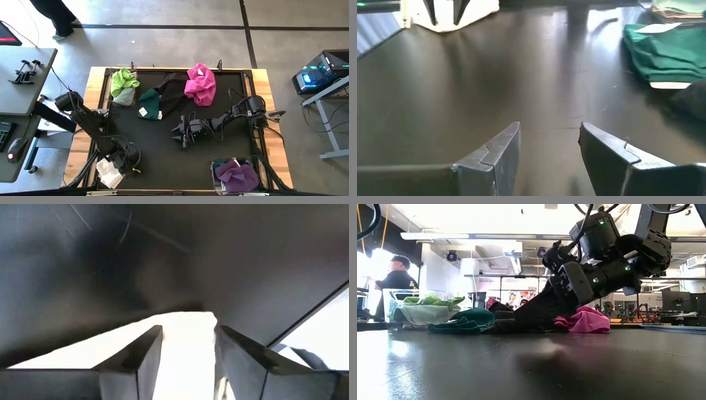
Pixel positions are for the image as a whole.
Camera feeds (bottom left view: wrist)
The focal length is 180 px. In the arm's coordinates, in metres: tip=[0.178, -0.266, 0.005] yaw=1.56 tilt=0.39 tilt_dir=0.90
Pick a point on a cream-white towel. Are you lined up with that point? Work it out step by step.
Cream-white towel: pixel (185, 351)
Where the gripper would land: (192, 334)
Gap right in the image ≈ -0.006 m
Gap up in the image ≈ -0.009 m
Image right, in the arm's axes = (cos(yaw), sin(yaw)) = (cos(1.56), sin(1.56)) = (0.011, 1.000)
Image up, in the arm's axes = (-sin(yaw), cos(yaw)) = (-1.000, 0.011)
Move = gap right × image right + gap up × image up = -0.006 × (0.011, 1.000) + (-0.009) × (-1.000, 0.011) = (0.009, -0.006) m
Target = tip + move = (0.178, -0.266) + (0.009, -0.006) = (0.187, -0.272) m
Distance to move = √(0.009² + (-0.006)²) = 0.011 m
Lined up (within 0.02 m)? 0.011 < 0.02, so yes
